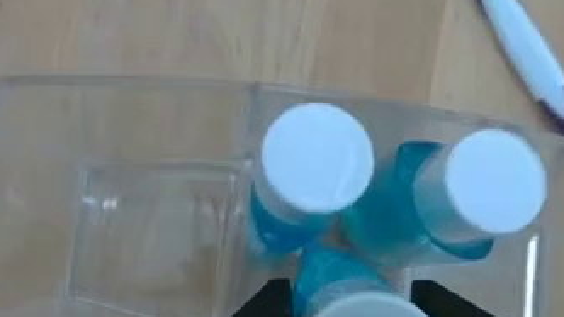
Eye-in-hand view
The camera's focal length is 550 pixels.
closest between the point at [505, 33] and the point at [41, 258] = point at [41, 258]
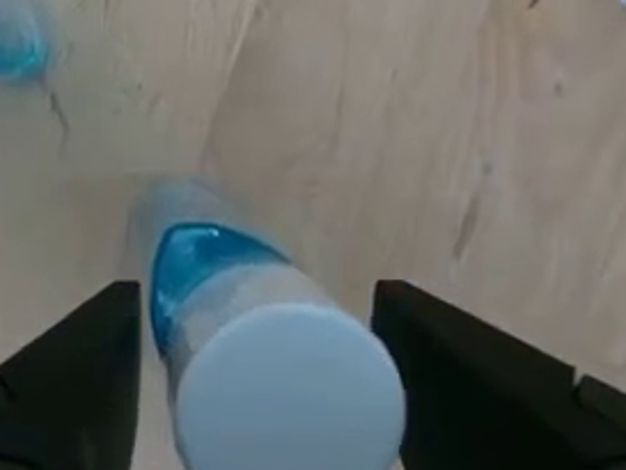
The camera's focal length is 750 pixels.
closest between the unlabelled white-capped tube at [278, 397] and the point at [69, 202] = unlabelled white-capped tube at [278, 397]
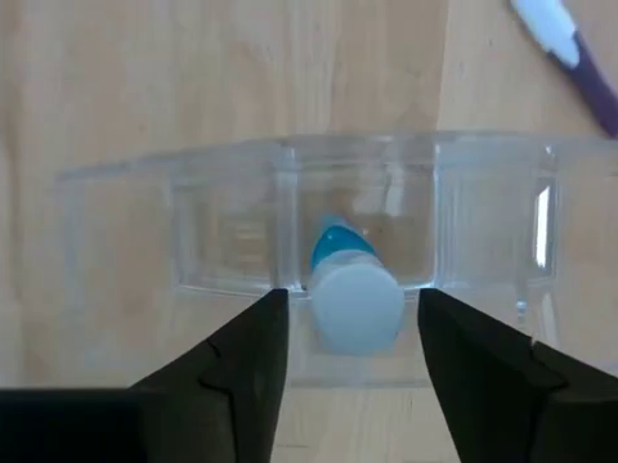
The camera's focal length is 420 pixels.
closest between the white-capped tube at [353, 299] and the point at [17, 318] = white-capped tube at [353, 299]
